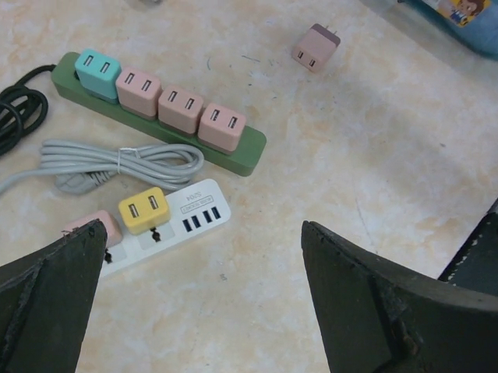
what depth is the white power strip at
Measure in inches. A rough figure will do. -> 13
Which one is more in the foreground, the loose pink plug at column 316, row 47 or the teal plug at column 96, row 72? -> teal plug
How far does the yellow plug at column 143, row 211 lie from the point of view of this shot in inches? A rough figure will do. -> 11
